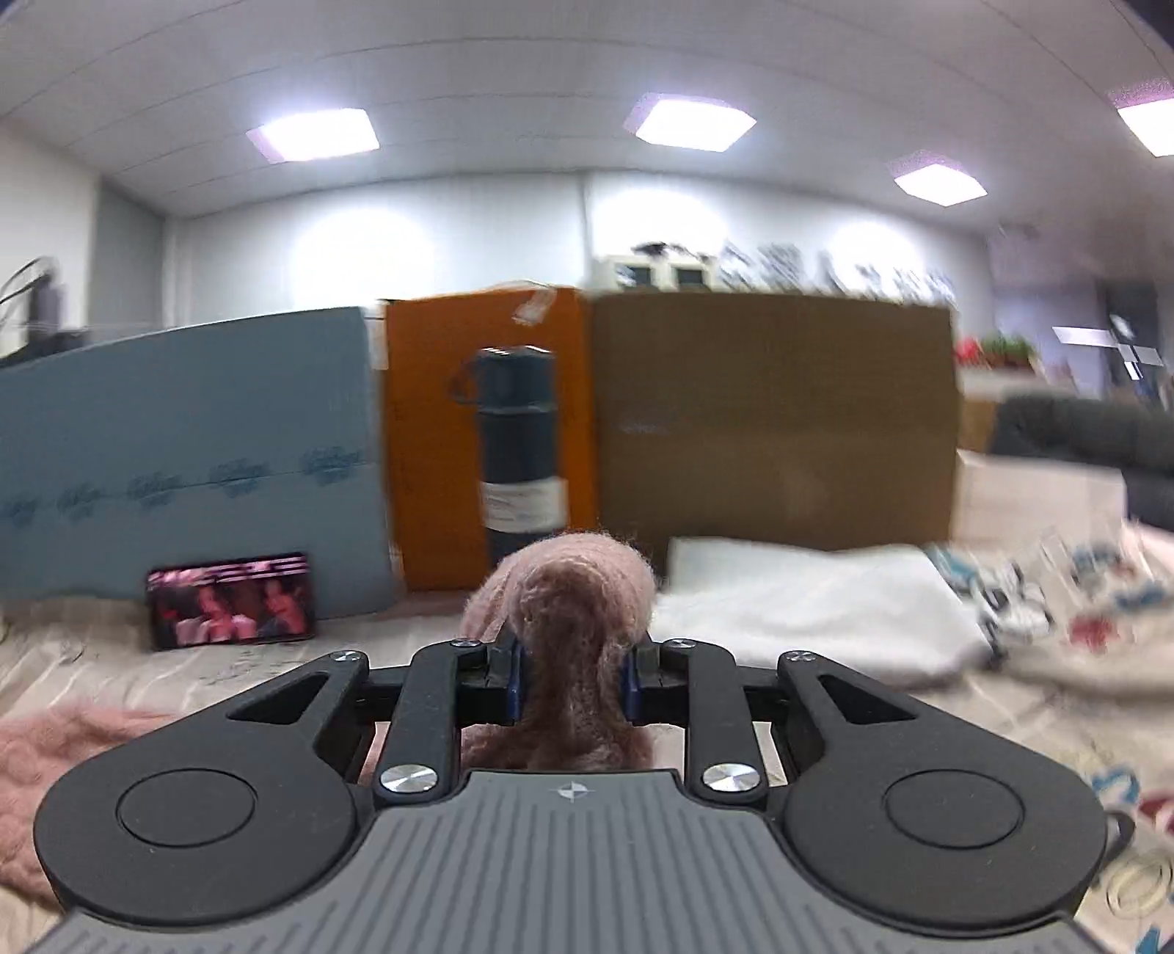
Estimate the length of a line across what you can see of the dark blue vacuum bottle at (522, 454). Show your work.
True size ~ 6.0 cm
Endpoints: (480, 457), (556, 452)
Apparent size = sqrt((556 - 480)**2 + (457 - 452)**2) = 76 px
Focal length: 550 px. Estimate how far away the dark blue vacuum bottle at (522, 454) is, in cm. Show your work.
Distance = focal length * true size / apparent size = 550 * 6.0 / 76 = 43.4 cm
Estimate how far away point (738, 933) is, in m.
0.035
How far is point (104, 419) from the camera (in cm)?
34.7
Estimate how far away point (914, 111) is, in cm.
221.9
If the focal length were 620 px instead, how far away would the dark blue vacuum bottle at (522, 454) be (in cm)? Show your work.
Distance = focal length * true size / apparent size = 620 * 6.0 / 76 = 48.9 cm
